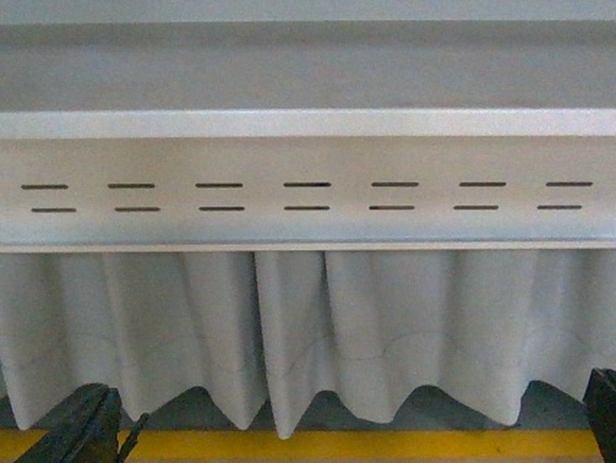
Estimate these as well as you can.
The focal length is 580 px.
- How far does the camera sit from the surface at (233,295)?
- Estimated at 68.9 centimetres.
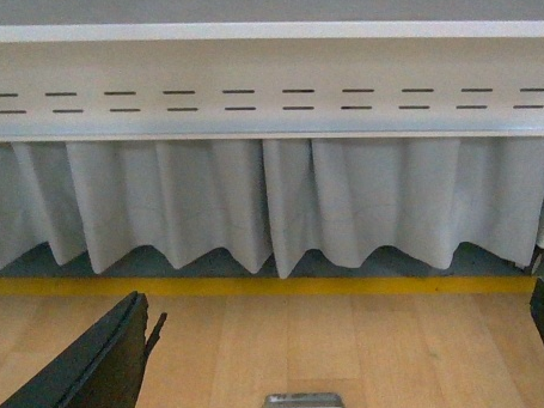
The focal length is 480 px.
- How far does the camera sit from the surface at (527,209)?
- Estimated at 81.5 centimetres.
